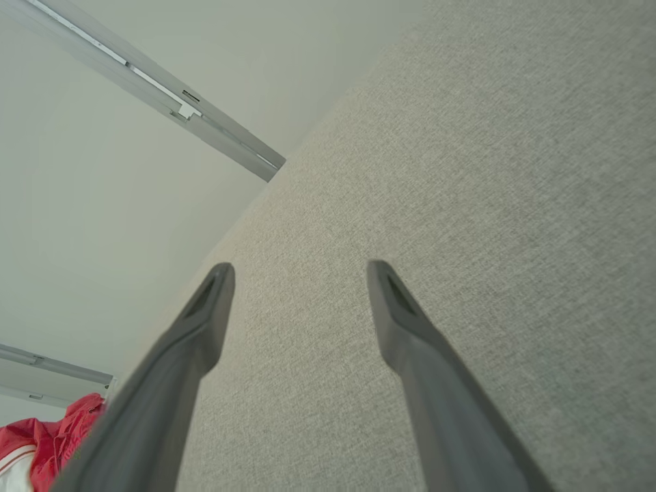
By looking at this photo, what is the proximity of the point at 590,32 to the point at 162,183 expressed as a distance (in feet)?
2.504

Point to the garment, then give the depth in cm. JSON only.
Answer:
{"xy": [46, 433], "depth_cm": 47.2}

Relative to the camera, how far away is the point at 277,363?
24.4cm

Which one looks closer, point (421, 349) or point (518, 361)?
point (421, 349)

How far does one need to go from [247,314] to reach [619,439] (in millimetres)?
249

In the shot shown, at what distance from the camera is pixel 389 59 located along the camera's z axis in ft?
1.148

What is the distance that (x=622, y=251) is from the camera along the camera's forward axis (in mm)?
138

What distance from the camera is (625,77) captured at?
164mm

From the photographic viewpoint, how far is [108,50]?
0.560m

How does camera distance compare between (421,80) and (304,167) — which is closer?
(421,80)

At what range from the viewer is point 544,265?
0.505 ft

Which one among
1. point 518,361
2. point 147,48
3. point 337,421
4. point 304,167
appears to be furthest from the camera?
point 147,48

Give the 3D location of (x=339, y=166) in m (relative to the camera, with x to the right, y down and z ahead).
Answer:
(0.010, -0.072, 0.308)

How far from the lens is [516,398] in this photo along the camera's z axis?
140mm

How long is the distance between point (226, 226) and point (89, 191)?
326mm

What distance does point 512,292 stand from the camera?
15.8 centimetres

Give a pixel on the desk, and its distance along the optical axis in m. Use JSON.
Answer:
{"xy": [501, 239], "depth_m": 0.171}

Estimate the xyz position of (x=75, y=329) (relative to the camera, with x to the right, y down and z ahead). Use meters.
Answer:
(-0.790, 0.265, 0.964)

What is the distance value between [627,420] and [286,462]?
166 millimetres
